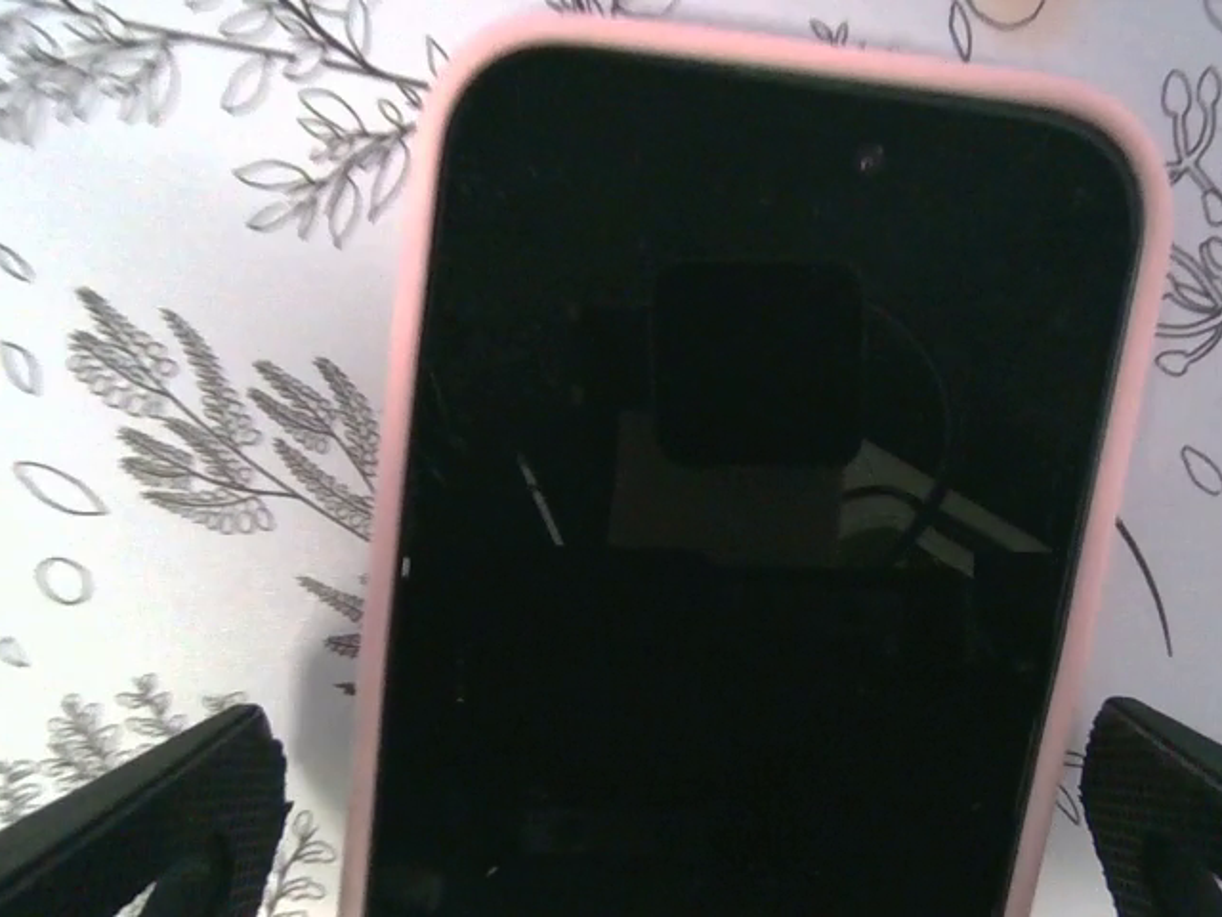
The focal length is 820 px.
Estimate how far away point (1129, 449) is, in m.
0.092
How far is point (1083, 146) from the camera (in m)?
0.081
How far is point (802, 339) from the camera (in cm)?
8.5
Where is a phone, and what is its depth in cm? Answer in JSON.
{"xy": [785, 268], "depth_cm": 8.4}
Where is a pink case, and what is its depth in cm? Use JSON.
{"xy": [695, 42], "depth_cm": 8.2}
